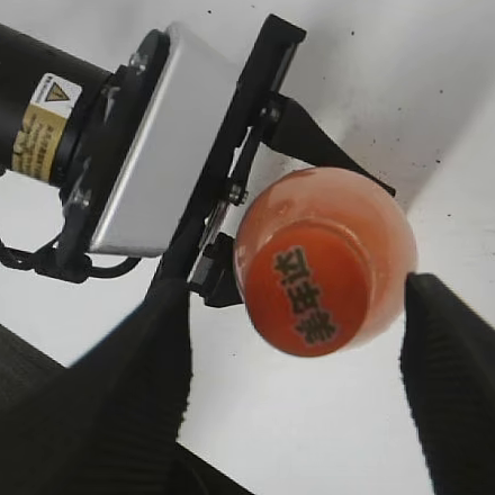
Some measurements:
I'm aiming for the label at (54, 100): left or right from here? Left.
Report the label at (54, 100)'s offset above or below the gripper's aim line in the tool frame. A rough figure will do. Up: 2cm.
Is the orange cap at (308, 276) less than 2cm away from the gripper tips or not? Yes.
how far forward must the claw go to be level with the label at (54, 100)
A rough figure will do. 12cm.
